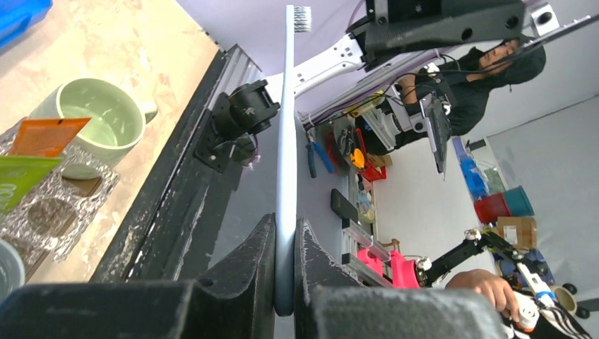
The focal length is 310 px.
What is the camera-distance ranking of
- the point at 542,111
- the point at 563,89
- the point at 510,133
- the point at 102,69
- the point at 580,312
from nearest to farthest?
the point at 102,69, the point at 580,312, the point at 563,89, the point at 542,111, the point at 510,133

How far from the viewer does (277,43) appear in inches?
31.15

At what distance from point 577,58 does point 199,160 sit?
2.822 m

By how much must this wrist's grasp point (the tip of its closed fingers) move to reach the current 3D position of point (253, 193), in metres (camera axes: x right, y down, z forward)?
(-0.098, 0.025, 0.503)

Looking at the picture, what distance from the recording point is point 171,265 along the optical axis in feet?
1.485

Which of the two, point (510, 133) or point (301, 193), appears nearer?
point (301, 193)

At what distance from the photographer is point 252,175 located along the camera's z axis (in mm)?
669

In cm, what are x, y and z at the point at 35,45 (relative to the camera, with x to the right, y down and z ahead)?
(-36.9, -17.2, 41.5)

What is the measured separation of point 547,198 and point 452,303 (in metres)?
3.014

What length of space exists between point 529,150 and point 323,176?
2.551 metres

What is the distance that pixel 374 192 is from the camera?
313.6 centimetres

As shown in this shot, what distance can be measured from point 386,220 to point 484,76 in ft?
5.770

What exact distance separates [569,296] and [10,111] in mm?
2705

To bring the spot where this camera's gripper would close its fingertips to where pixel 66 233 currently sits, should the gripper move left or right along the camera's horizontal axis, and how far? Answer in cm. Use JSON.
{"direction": "left", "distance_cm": 21.2}

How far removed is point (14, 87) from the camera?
0.378 meters

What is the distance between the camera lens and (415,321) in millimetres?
31

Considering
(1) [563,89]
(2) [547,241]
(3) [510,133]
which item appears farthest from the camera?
(3) [510,133]

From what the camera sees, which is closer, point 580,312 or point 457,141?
point 580,312

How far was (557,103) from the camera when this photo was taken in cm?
249.9

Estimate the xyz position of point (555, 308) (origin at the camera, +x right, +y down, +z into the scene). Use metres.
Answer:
(0.697, 0.380, 0.833)

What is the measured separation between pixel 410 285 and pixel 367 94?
0.608 metres

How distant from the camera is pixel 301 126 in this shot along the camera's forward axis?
36.36 inches

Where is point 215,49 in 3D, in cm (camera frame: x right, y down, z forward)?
(-21.4, -29.6, 74.1)

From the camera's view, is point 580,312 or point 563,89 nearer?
point 580,312

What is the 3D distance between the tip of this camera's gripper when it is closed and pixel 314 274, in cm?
7.1

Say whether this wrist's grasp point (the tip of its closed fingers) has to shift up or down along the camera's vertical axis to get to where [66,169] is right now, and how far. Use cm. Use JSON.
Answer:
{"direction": "up", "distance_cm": 2.6}

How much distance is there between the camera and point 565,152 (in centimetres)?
243.6
